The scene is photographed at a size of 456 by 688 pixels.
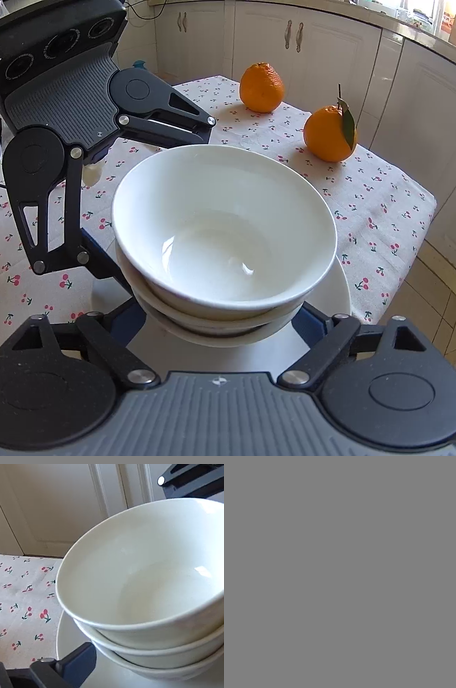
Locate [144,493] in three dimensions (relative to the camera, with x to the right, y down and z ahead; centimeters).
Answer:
(9.4, -25.9, 74.1)

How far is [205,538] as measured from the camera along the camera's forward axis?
0.472 ft

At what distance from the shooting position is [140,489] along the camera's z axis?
28.94 inches

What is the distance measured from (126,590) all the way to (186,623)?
2.72 inches

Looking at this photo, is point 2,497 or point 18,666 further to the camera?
point 2,497

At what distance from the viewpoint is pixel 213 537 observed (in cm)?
13.9

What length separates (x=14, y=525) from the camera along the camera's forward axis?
1.11 metres

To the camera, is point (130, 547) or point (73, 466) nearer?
point (130, 547)

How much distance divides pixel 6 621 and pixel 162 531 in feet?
0.73

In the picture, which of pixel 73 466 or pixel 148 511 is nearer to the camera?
pixel 148 511

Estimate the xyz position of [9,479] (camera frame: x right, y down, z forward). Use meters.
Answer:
(-0.442, -0.391, 0.910)

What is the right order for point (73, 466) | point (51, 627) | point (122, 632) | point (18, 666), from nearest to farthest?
1. point (122, 632)
2. point (18, 666)
3. point (51, 627)
4. point (73, 466)

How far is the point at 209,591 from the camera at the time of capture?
0.14m

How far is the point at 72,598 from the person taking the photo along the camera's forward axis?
12.4cm

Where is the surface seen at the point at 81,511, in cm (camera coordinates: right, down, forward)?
(-11.8, -23.6, 89.1)

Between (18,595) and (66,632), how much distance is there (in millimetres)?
145

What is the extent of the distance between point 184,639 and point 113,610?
0.05m

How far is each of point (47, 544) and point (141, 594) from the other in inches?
40.50

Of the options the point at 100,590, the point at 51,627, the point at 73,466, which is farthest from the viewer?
the point at 73,466

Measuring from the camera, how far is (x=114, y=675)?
19.0 cm

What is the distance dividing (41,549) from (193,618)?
1142 millimetres

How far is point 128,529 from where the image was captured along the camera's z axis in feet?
0.52

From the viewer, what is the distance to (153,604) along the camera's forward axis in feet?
0.47
